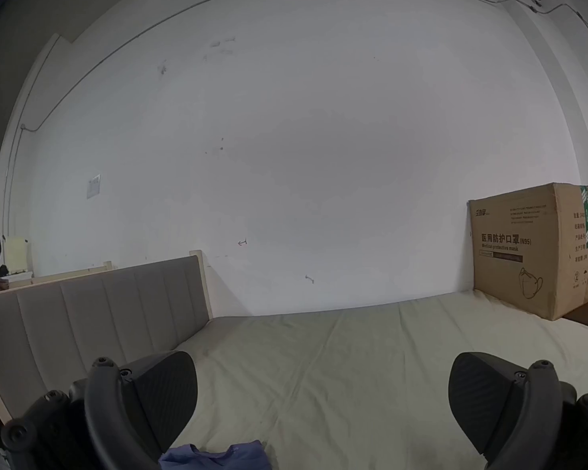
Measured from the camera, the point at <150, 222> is 130.6 centimeters away.
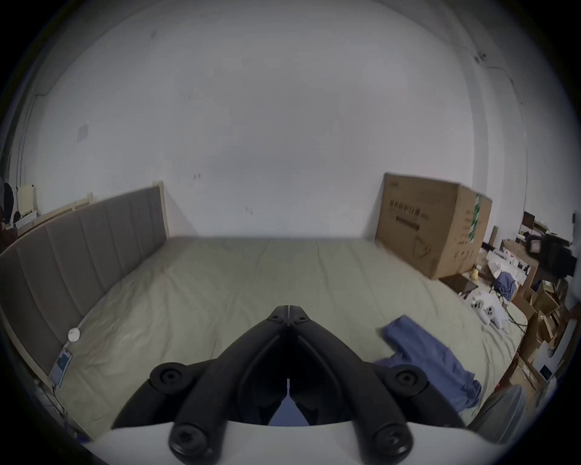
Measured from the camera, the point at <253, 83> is 77.5 centimeters away.
